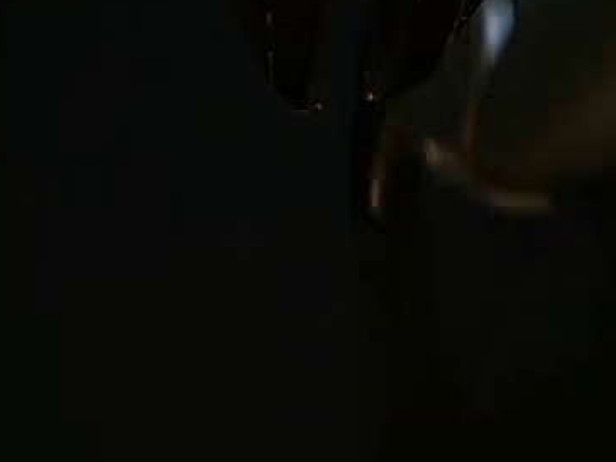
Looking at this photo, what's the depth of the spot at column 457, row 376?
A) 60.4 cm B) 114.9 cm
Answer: A
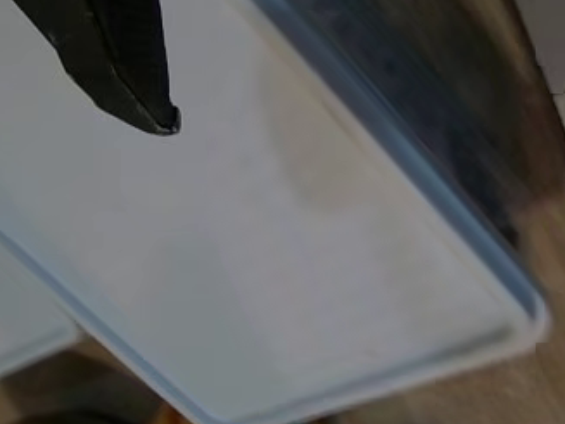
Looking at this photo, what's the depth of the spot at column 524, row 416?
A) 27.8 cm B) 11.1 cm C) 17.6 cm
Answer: A
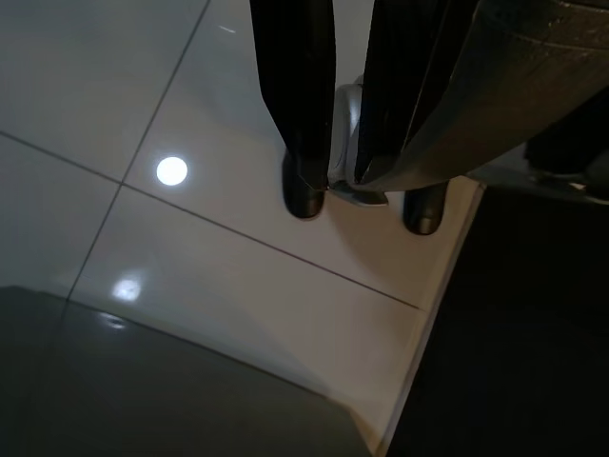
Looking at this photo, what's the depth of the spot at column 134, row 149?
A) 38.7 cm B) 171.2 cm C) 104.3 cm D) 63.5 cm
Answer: D
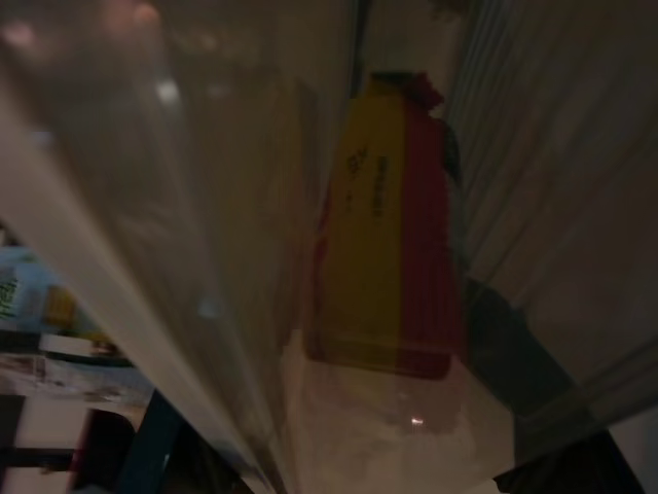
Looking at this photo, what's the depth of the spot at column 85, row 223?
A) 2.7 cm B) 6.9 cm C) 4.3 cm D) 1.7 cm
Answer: B
